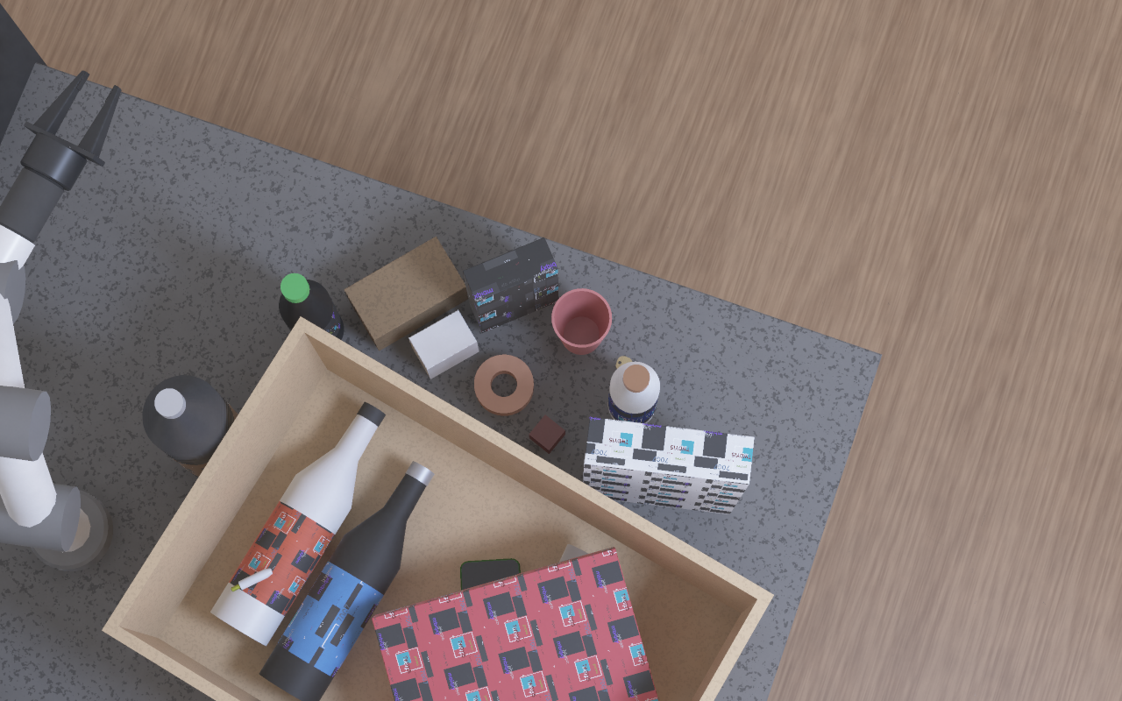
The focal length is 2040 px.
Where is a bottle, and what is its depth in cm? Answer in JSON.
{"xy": [634, 392], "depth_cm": 230.1}
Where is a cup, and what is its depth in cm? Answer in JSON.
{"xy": [581, 320], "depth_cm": 247.4}
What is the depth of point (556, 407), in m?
2.457
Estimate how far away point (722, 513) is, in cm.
242.4
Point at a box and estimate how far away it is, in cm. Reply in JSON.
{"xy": [443, 344], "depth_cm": 241.0}
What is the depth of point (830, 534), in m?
3.156
